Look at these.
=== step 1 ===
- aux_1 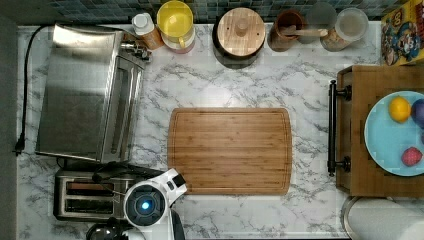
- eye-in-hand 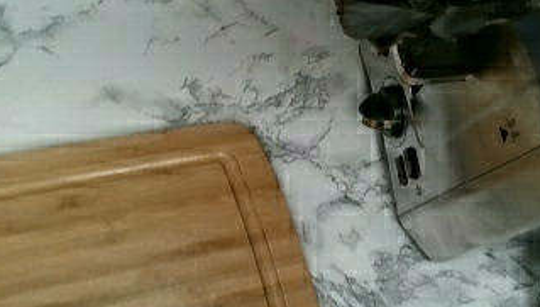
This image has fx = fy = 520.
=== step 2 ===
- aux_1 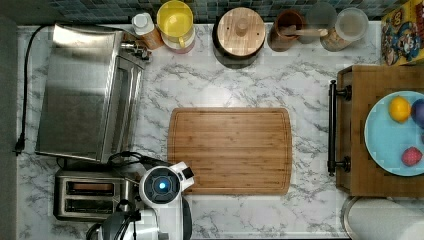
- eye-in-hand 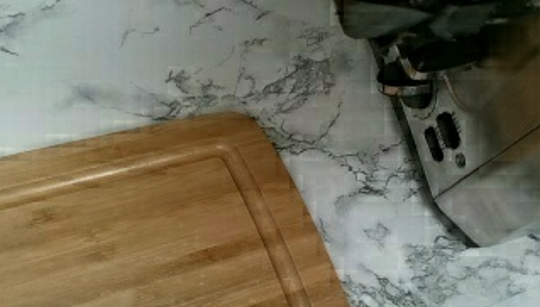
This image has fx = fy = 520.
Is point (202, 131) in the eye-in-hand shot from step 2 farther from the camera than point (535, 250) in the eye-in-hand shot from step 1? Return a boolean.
false

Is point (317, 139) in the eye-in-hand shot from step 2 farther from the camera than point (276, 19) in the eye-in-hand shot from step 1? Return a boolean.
false

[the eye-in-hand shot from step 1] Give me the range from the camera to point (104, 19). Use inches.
13

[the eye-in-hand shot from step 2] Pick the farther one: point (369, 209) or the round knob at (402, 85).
point (369, 209)

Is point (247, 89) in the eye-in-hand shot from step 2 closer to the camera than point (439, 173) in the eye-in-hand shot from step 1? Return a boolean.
false

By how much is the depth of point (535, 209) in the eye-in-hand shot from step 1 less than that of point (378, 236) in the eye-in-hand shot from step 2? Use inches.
3

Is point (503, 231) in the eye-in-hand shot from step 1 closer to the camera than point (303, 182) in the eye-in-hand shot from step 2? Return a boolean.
true

